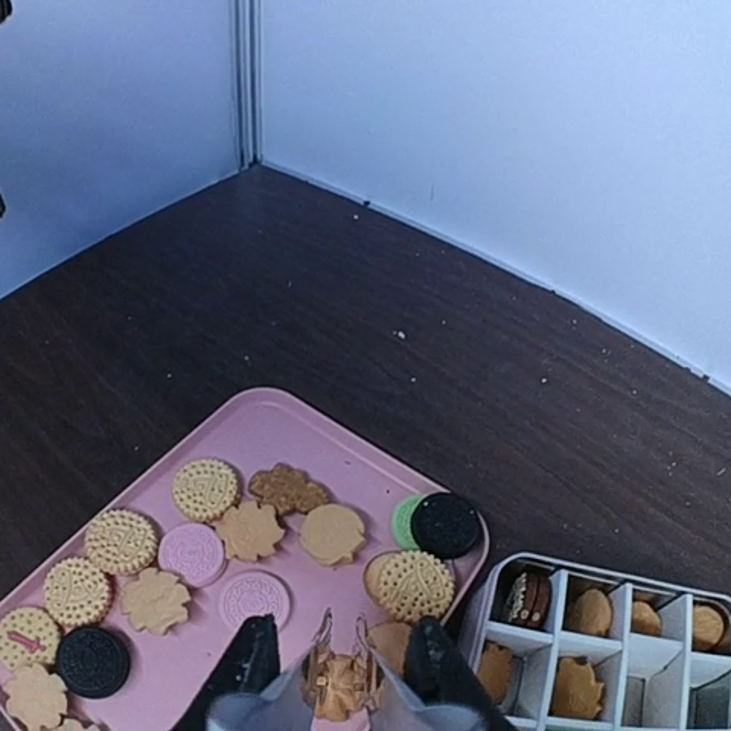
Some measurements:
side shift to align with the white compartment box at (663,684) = Right by 7.8 inches
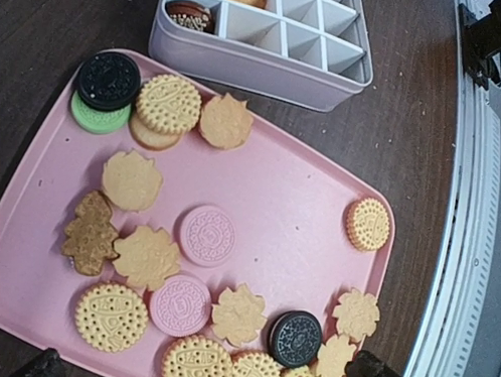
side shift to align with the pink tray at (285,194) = Right by 2.5 inches
